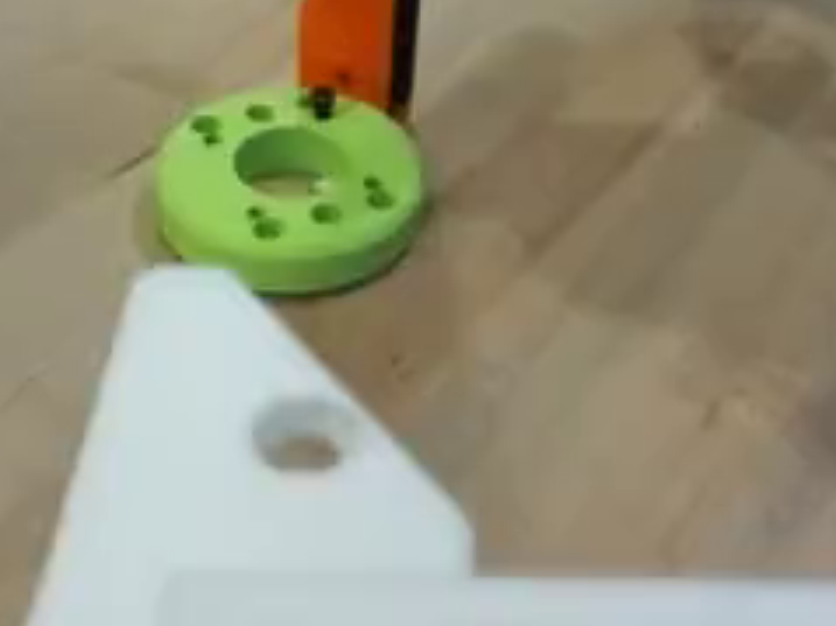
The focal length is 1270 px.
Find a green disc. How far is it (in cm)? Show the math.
Position in the image: (288, 187)
Endpoints: (155, 190), (428, 190)
Size in pixels = 428 − 155 = 273 px
Physical size ≈ 8.7 cm
Distance = focal length × physical size / size in pixels = 1270 × 8.7 / 273 = 40.5 cm
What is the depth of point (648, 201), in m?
0.45
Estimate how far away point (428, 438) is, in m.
0.36
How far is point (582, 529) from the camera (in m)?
0.34
